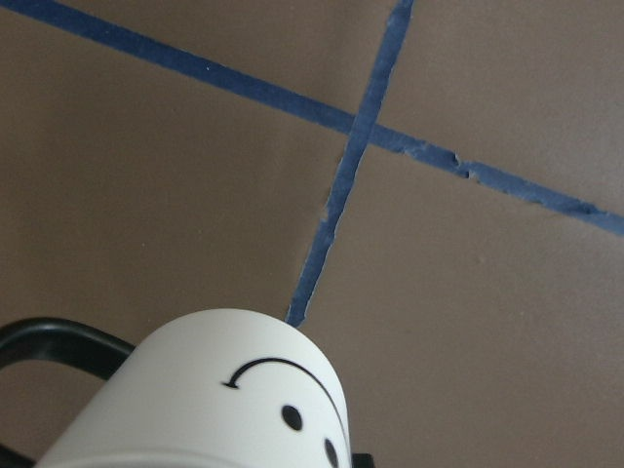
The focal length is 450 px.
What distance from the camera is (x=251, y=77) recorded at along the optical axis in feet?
0.678

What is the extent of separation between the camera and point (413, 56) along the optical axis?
21.5cm

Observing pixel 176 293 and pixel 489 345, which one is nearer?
pixel 176 293

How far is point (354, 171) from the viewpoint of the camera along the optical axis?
0.720 ft

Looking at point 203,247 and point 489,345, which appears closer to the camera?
point 203,247

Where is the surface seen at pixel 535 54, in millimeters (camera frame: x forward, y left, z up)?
(221, -110, 89)

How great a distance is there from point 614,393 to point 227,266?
0.756 ft

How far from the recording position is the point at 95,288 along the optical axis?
0.214 m

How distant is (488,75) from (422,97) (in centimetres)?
3.5

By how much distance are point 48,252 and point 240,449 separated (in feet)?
0.570

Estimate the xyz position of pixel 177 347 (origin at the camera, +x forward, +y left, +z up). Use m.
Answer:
(0.106, 0.032, -0.026)

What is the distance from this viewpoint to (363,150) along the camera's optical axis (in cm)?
21.8

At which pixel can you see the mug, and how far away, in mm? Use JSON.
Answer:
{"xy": [233, 400], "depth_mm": 90}

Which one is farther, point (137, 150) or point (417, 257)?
point (417, 257)

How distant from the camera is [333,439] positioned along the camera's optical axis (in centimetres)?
10.3

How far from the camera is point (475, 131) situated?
0.224 metres

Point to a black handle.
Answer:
(58, 345)

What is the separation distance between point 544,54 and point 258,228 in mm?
164

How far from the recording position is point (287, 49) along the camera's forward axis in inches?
8.17
